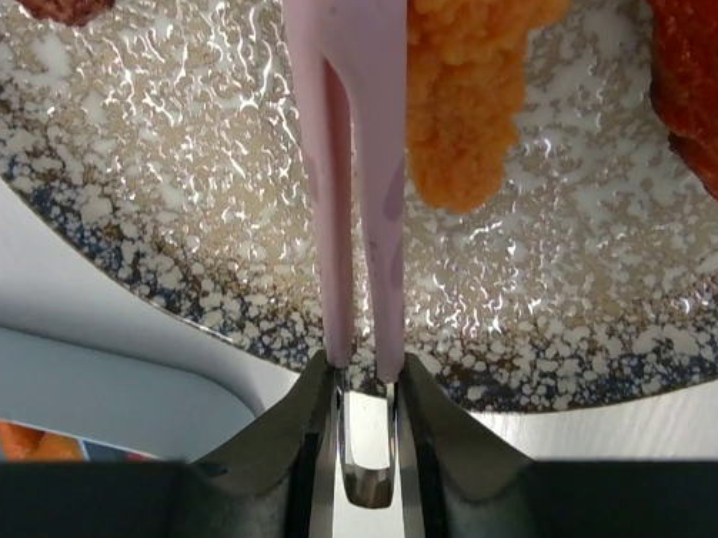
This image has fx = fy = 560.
The z-distance from the camera to pixel column 290, row 284 is 17.5 centimetres.
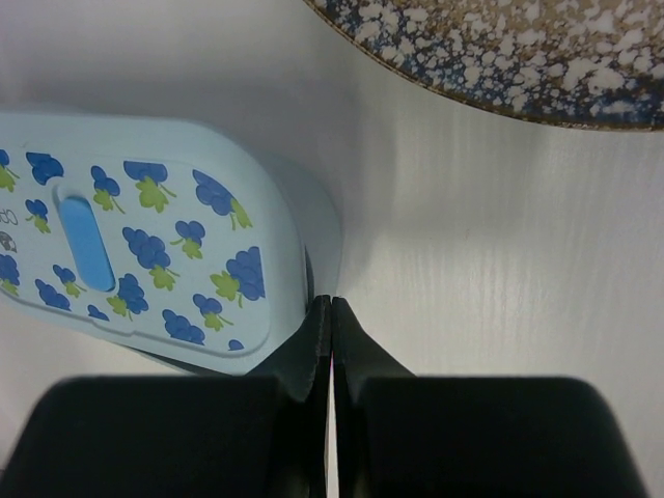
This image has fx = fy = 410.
The z-distance from the camera to pixel column 97, row 409 is 3.3 centimetres.
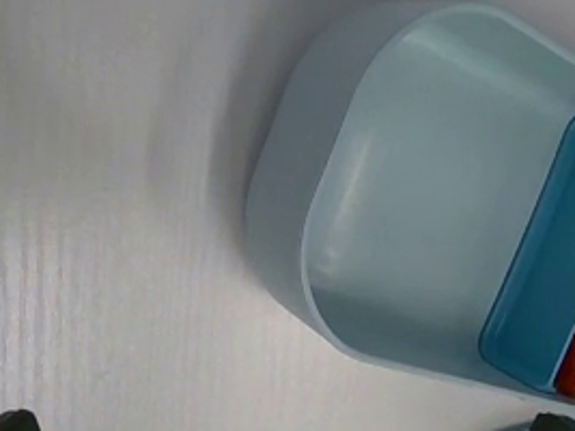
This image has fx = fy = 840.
The z-distance from the camera to pixel column 141, row 425 is 25.4 centimetres.
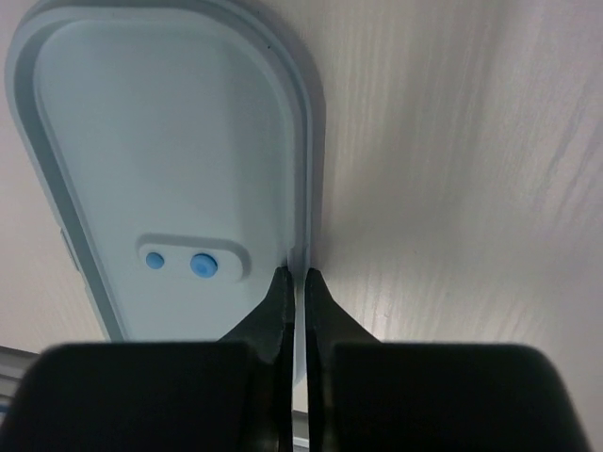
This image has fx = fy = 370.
The z-distance from the camera to pixel column 313, row 113 is 11.7 centimetres.
